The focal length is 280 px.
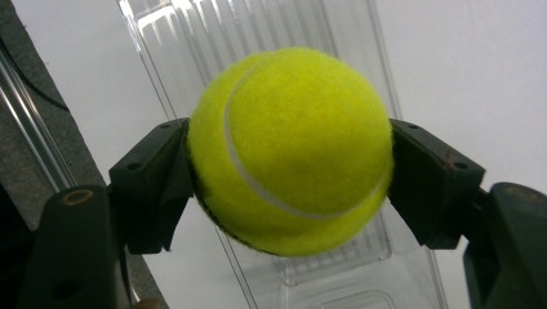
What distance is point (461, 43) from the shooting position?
18.4 centimetres

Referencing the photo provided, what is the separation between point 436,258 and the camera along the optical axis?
0.221m

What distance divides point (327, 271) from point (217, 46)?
187 mm

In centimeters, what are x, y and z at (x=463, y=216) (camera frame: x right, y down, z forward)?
(5.5, 1.8, 8.0)

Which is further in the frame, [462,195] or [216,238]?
[216,238]

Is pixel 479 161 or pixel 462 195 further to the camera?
pixel 479 161

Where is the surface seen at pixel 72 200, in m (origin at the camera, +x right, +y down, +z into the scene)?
(-0.050, 0.012, 0.069)

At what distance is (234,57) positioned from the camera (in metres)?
0.185

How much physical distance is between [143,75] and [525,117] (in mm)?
267

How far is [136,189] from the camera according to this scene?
0.239 feet

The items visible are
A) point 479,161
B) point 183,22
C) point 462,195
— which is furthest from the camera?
point 479,161

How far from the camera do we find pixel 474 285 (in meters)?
0.070

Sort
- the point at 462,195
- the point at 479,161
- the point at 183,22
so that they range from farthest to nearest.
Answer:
the point at 479,161 → the point at 183,22 → the point at 462,195

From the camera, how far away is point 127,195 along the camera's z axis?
7.3cm

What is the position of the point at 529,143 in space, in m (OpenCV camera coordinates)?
(0.186, -0.007, 0.200)

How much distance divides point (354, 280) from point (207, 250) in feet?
0.397

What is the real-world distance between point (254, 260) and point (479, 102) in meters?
0.201

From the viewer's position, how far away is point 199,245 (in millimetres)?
218

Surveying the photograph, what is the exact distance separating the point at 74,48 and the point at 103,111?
0.044 metres

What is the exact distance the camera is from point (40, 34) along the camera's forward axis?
18.4cm

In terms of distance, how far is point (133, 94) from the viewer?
0.629 ft

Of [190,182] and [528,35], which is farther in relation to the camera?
[528,35]

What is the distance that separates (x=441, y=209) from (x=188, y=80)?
0.166 metres
